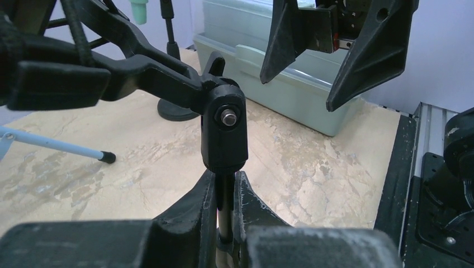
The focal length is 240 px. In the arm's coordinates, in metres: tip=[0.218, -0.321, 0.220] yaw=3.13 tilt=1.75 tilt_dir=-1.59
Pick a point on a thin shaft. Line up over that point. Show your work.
Thin shaft: at (224, 180)
Going straight down, the gripper lands at: (228, 174)
Offset right in the picture ≈ 0.000 m
Offset up in the picture ≈ -0.023 m
Picture right, in the arm's axes = (cos(yaw), sin(yaw)) = (cos(3.13), sin(3.13)) = (-1.000, 0.012)
Picture up, in the arm's axes = (-sin(yaw), cos(yaw)) = (-0.012, -1.000)
Move = offset right × picture right + offset up × picture up = 0.000 × (-1.000, 0.012) + (-0.023) × (-0.012, -1.000) = (0.000, 0.023) m
Goal = tip + move = (0.218, -0.321) + (0.000, 0.023) = (0.218, -0.298) m
Distance to move = √(0.000² + 0.023²) = 0.023 m
Lined up to begin with (within 0.02 m)? 0.023 ≥ 0.02, so no
